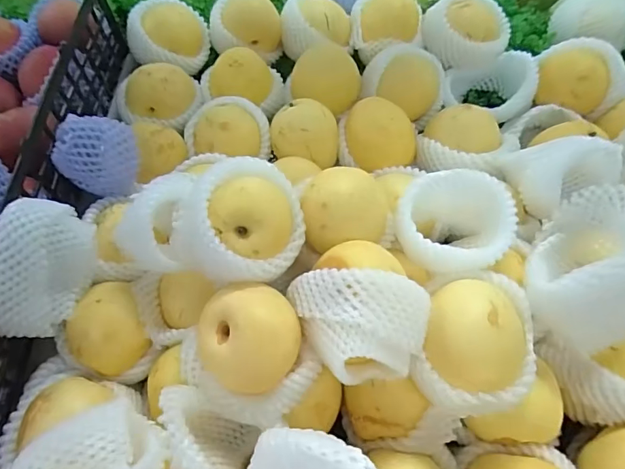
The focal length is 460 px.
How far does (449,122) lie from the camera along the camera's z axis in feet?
1.706

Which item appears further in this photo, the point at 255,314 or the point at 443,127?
the point at 443,127

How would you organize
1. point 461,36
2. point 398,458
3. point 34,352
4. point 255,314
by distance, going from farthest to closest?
point 461,36
point 34,352
point 398,458
point 255,314

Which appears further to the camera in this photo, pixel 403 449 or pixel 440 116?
pixel 440 116

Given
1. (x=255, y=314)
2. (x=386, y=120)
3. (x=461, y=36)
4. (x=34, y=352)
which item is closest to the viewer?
(x=255, y=314)

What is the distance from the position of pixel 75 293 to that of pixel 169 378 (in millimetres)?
118

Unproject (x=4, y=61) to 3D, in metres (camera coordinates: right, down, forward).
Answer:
(-0.362, -0.203, 0.519)

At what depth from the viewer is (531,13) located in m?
0.709

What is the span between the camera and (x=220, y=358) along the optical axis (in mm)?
335

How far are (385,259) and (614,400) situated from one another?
0.210 m

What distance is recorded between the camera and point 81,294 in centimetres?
40.6

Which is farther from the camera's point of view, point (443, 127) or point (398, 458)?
point (443, 127)

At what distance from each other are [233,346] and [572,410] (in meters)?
0.290

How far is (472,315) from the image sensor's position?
34.7 cm

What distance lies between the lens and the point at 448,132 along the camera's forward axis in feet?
1.714

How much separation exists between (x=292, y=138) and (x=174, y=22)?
0.756 ft

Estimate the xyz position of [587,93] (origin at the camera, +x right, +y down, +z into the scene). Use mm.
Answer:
(303, -156, 540)

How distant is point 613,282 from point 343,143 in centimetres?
29.0

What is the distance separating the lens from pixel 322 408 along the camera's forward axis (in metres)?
0.382

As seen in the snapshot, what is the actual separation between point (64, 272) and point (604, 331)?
0.448 m

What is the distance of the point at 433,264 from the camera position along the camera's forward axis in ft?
1.284

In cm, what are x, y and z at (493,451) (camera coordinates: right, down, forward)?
(14.7, 17.7, 39.1)

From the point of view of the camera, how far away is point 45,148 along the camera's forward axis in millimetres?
453
